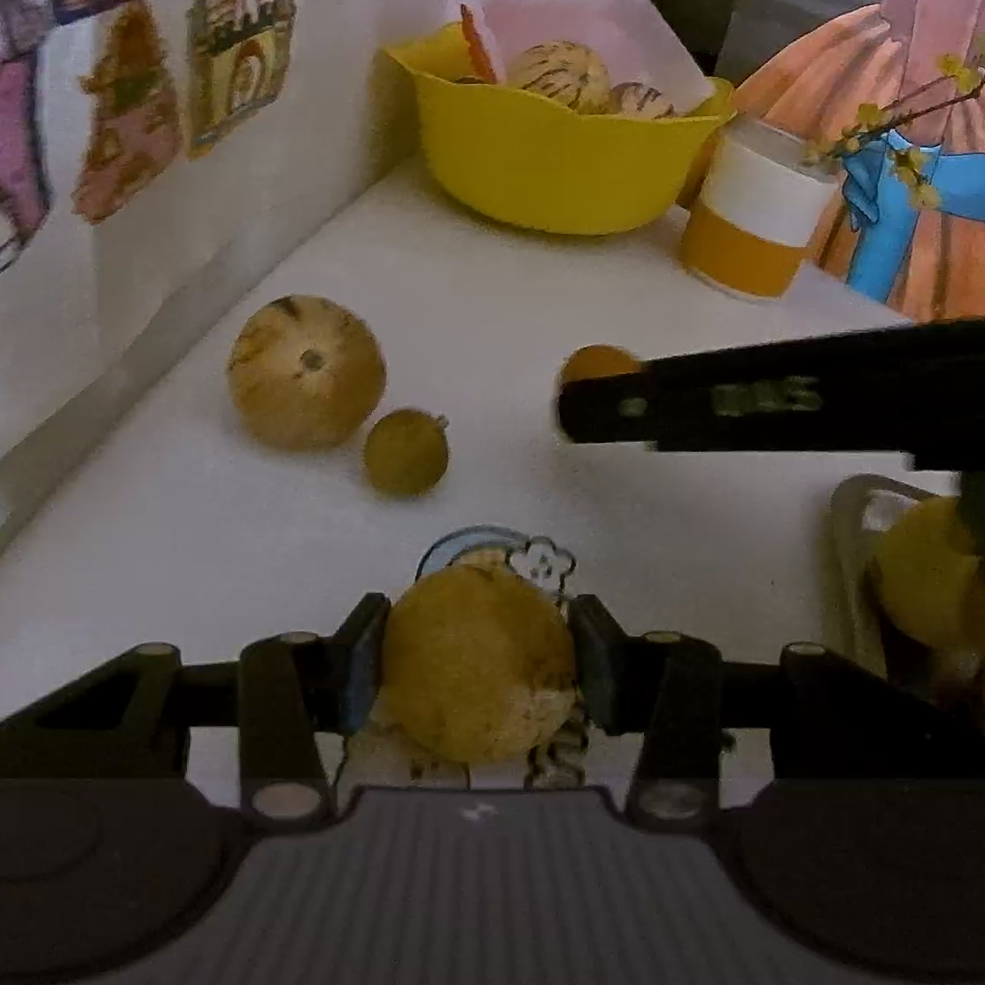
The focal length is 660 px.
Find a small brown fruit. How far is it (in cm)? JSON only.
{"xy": [407, 449], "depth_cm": 19.9}
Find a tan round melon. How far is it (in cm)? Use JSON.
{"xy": [304, 366], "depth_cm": 19.4}
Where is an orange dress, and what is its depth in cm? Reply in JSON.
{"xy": [953, 274], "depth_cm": 64.4}
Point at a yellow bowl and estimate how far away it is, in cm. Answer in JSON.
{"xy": [520, 158], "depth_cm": 32.0}
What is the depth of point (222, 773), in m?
0.132
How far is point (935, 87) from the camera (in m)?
0.516
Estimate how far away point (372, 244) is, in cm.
33.5
